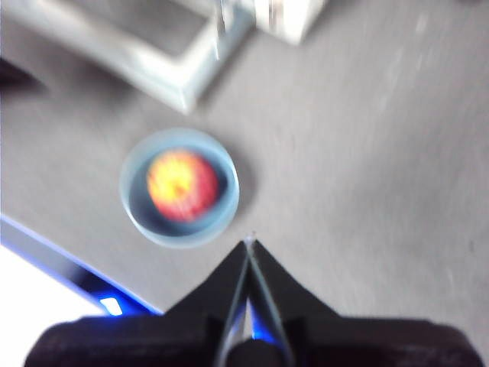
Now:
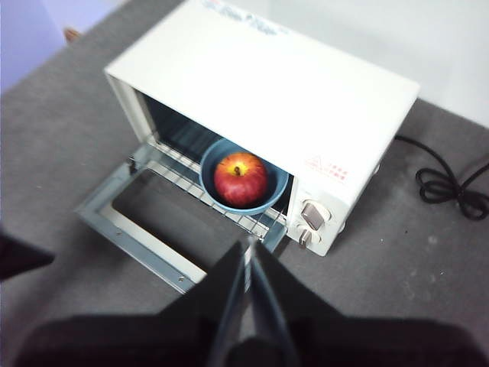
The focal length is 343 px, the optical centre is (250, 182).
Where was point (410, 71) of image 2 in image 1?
out of view
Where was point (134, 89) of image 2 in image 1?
out of view
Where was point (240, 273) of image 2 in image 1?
on the gripper
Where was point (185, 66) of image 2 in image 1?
out of view
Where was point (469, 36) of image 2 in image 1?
out of view
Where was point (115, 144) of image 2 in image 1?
out of view
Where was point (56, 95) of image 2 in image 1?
out of view
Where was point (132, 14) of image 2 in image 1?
out of view
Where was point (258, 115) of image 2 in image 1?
out of view
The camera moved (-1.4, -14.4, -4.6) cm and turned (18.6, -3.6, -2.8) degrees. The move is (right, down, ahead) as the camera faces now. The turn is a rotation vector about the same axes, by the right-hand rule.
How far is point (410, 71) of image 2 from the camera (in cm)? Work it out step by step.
Match in image 1: out of view, so can't triangulate
Estimated depth ~ 66.8 cm
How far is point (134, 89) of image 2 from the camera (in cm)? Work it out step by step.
Match in image 1: out of view, so can't triangulate
Estimated depth ~ 44.5 cm
